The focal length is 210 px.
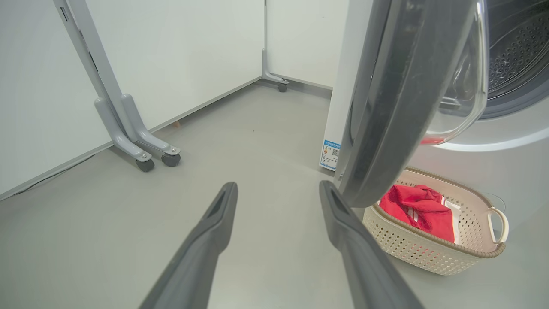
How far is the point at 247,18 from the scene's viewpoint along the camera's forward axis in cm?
108.1

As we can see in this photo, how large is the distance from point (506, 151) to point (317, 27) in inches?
37.09

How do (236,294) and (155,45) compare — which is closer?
(236,294)

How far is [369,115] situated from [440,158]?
0.58 m

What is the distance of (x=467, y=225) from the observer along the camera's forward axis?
490 millimetres

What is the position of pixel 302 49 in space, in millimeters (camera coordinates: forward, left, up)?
(1150, -150, 634)

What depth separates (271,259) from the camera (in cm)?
47.5

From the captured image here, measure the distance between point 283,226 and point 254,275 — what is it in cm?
13.8

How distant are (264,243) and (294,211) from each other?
0.13 metres

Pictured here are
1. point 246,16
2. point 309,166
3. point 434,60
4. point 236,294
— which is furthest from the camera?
point 246,16

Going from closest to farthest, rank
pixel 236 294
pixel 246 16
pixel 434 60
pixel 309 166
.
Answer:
pixel 434 60, pixel 236 294, pixel 309 166, pixel 246 16

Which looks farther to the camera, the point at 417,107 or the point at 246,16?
the point at 246,16

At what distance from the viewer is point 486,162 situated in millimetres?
506

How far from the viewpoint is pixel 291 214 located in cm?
57.1

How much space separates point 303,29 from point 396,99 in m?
1.19

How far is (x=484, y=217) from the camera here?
46.5 cm

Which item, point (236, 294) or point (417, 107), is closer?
point (417, 107)

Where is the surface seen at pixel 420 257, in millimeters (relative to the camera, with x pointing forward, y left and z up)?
(469, -335, -217)

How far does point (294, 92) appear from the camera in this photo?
122.2 centimetres

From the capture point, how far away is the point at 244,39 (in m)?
1.12

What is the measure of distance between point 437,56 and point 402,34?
21 millimetres

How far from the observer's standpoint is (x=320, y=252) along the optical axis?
506 mm

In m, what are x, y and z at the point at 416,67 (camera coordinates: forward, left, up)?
(0.108, -0.074, 0.051)
